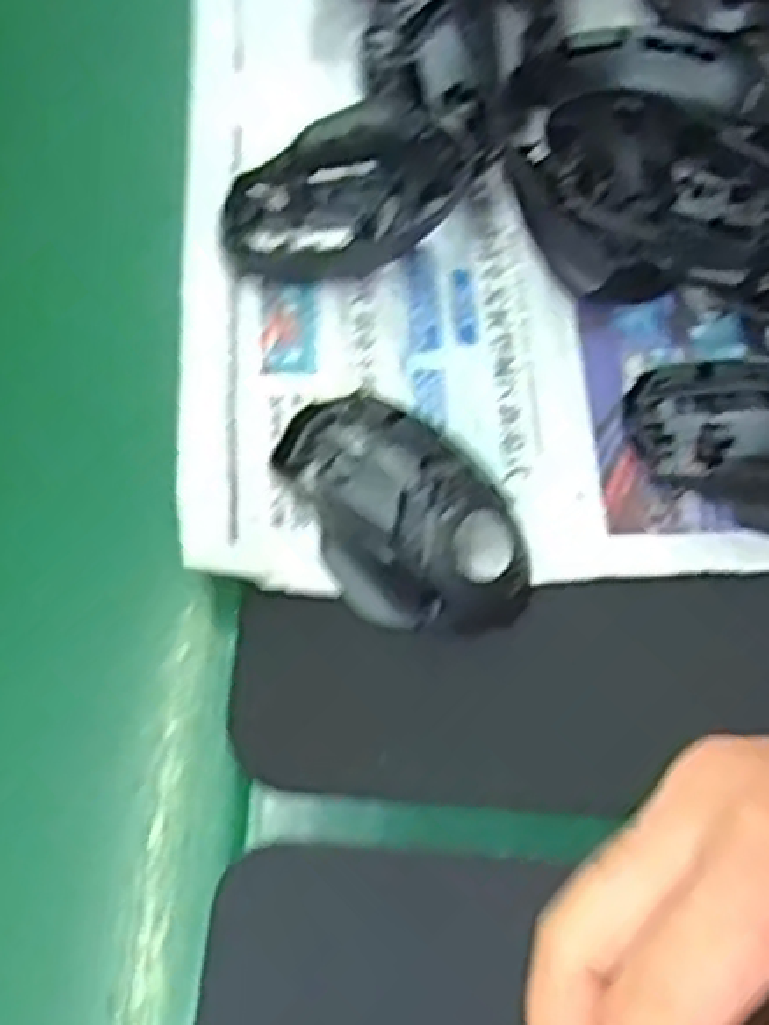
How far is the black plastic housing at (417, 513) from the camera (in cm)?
43.5
